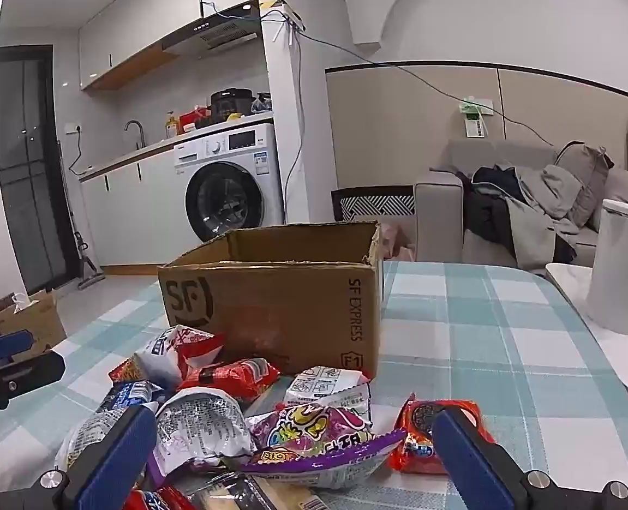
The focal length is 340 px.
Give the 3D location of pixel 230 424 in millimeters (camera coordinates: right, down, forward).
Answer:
(-50, 100, 176)

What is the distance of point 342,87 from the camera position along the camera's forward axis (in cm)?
189.1

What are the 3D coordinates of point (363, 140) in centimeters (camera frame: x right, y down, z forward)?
(30.0, -70.6, 195.5)

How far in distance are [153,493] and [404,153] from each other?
6.572 feet

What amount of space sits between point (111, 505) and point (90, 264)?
2.94m

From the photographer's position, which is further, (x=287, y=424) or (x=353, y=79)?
(x=353, y=79)

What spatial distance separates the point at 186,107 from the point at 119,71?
0.69 meters

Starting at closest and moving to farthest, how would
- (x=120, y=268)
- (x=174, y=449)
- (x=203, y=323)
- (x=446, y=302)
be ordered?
(x=174, y=449)
(x=203, y=323)
(x=446, y=302)
(x=120, y=268)

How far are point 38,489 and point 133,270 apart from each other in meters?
2.60

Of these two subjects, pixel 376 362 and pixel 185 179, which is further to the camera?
pixel 185 179

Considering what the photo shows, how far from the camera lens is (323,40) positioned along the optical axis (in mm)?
1792

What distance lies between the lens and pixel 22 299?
1124mm

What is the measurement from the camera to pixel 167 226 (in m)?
2.04

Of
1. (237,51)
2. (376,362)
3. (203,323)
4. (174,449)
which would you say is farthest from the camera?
(237,51)

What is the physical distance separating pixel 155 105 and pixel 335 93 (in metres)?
1.50

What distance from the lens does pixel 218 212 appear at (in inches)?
72.15

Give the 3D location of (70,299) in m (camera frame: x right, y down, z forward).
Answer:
(-1.823, 0.253, 2.020)

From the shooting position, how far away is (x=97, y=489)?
0.175ft

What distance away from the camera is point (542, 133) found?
1515 millimetres

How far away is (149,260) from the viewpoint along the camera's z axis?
2.21m

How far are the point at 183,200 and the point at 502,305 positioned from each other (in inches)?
75.10

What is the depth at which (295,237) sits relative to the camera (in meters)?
0.40
